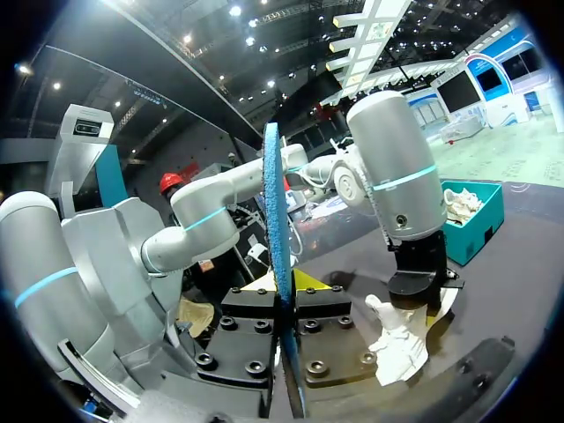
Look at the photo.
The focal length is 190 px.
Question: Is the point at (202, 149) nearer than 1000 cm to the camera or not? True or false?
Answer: true

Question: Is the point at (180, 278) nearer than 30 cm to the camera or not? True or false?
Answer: false

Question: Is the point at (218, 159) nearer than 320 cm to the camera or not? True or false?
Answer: false

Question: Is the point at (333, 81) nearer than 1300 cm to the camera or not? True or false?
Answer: true

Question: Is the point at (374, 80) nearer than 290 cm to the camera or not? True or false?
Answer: false

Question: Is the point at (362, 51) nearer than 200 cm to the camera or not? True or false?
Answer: false

